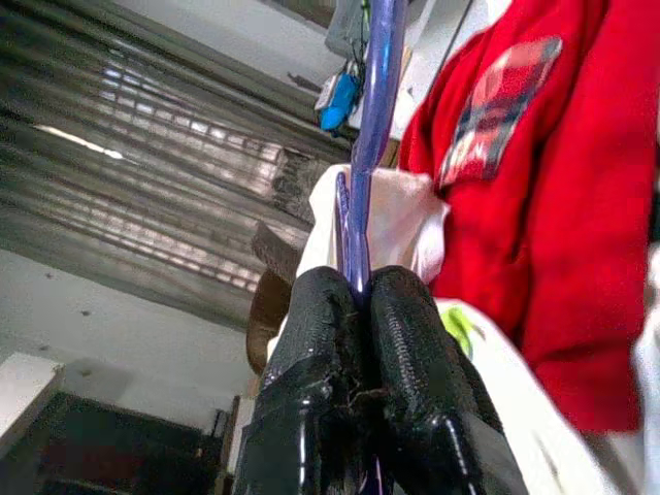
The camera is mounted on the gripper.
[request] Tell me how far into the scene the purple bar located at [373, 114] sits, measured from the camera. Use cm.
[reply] The purple bar located at [373, 114] sits about 8.1 centimetres away.
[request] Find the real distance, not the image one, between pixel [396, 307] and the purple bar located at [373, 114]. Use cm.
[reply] Roughly 3.7 centimetres.
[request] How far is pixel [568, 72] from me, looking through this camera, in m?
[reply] 0.229 metres or so.
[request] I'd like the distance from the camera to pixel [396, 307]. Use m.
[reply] Estimated at 0.076 metres.
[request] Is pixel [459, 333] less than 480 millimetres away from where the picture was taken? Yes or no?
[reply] yes
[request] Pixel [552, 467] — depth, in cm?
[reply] Depth: 16.1 centimetres.
